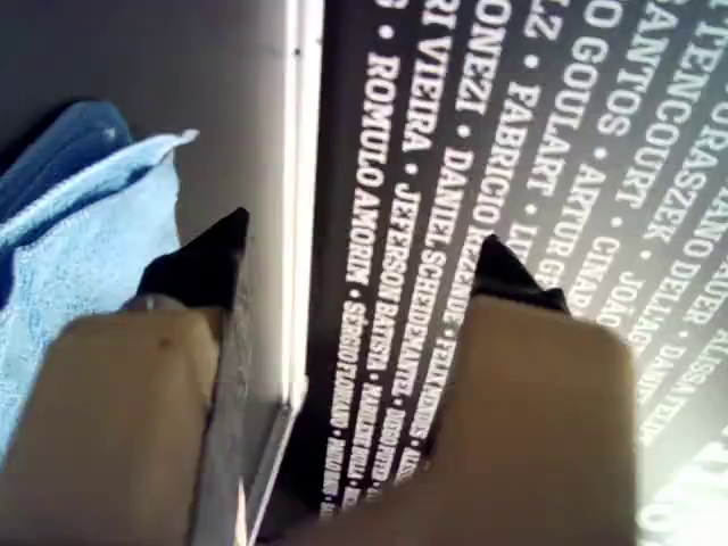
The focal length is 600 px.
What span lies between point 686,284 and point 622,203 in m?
0.134

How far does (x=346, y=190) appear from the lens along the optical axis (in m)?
0.671

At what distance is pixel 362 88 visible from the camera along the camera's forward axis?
22.84 inches

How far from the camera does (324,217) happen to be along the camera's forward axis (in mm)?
706

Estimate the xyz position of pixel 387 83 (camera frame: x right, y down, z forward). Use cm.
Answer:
(4.9, -19.0, 57.1)

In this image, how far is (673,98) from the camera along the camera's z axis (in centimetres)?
51.8

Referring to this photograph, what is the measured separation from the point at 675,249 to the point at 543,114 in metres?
0.212

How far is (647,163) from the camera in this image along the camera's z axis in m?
0.564

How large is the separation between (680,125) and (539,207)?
148mm

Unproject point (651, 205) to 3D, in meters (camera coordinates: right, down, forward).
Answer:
(0.313, -0.077, 0.593)

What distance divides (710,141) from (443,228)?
0.266 m

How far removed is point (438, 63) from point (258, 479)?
0.550m

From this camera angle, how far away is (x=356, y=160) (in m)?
0.639

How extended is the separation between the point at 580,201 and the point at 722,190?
12.6 cm

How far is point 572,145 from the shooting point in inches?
22.47

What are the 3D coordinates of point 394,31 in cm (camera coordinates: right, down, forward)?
(5.2, -22.5, 53.5)

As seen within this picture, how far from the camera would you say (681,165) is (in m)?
0.557

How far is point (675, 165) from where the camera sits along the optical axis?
0.559 metres
